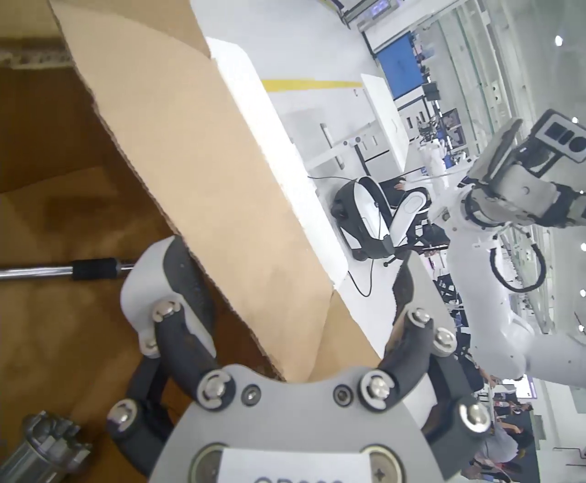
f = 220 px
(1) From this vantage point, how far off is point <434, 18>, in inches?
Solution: Roughly 183.9 in
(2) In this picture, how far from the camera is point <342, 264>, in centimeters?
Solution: Roughly 59.6 cm
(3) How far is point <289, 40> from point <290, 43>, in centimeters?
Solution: Roughly 2.5 cm
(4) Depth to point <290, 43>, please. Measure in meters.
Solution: Roughly 2.112 m
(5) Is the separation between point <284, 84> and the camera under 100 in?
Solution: Yep
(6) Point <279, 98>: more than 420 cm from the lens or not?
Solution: Nope
